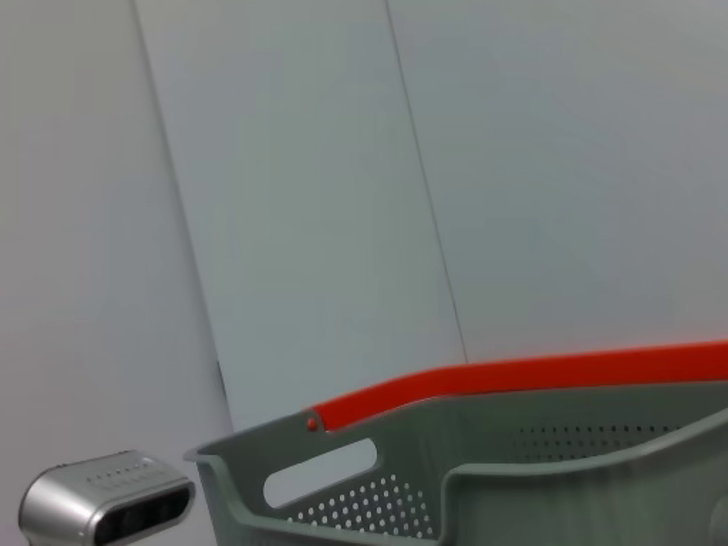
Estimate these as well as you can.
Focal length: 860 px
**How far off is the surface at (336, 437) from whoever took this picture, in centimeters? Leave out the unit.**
68.3

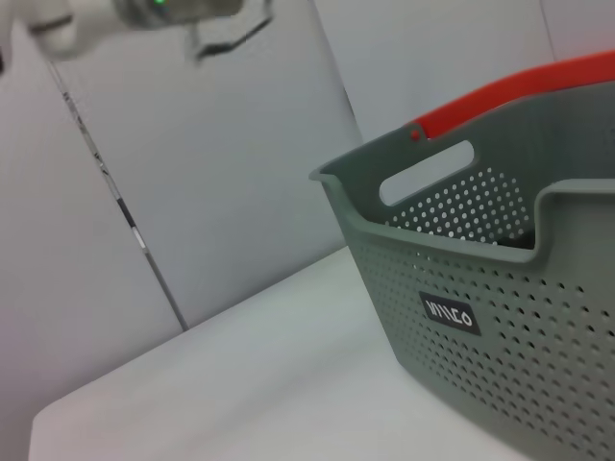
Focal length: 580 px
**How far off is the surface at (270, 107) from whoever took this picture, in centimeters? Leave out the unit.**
86.9

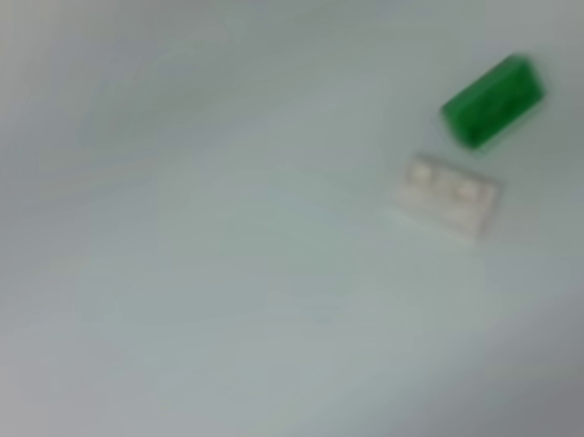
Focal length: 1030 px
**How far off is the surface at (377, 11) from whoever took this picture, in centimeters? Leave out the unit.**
37.7

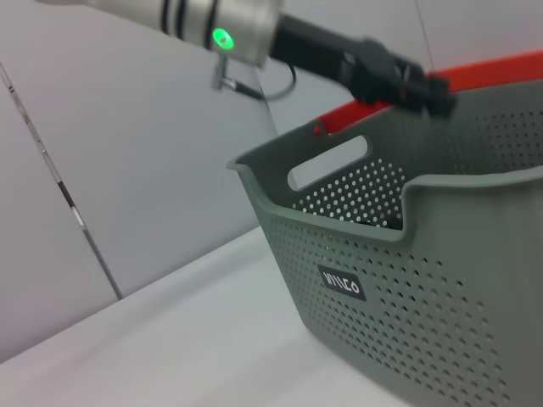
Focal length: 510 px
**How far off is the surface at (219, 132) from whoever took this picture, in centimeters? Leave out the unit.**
90.5

